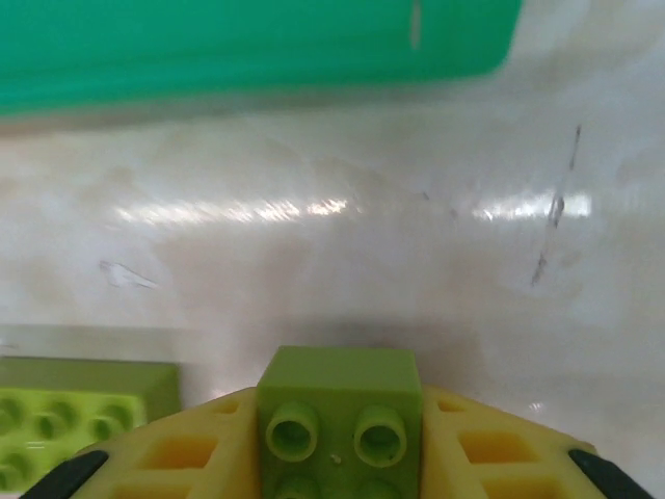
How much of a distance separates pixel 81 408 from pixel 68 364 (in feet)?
0.078

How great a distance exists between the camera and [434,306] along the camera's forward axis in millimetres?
106

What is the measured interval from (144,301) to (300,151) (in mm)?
63

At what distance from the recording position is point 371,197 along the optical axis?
0.104 meters

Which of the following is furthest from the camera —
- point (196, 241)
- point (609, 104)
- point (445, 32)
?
point (196, 241)

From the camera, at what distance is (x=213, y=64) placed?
2.82 inches

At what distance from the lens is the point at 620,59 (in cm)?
9.1

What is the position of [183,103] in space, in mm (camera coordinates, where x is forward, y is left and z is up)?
(108, 40, 40)

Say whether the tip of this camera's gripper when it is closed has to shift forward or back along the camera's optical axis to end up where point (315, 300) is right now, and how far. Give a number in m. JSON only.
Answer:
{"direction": "forward", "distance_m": 0.018}

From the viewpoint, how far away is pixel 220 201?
0.363ft

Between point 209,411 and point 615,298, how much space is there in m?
0.097

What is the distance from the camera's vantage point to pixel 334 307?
0.362 feet

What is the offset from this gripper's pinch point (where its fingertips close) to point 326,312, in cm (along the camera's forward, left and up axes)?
(1.8, 0.2, 2.0)

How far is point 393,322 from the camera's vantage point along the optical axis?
109mm

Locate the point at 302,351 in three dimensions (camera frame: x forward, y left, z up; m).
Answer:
(0.093, 0.007, -0.022)

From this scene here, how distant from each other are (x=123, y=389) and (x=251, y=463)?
2.02 inches

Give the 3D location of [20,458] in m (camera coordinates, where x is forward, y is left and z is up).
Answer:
(0.109, 0.084, -0.055)

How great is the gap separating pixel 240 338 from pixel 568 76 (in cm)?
10.6

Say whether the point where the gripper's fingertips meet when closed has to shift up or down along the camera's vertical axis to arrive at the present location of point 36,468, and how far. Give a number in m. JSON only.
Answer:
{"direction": "down", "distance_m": 0.023}

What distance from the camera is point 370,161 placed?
0.338 feet

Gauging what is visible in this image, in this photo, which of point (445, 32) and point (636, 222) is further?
point (636, 222)

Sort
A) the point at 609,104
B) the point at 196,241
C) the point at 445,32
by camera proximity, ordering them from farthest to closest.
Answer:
1. the point at 196,241
2. the point at 609,104
3. the point at 445,32

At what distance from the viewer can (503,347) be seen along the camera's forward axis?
10.5cm

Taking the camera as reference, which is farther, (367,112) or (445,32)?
(367,112)

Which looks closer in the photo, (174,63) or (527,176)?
(174,63)

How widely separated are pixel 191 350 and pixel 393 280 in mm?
62

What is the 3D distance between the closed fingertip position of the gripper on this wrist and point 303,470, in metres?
0.017
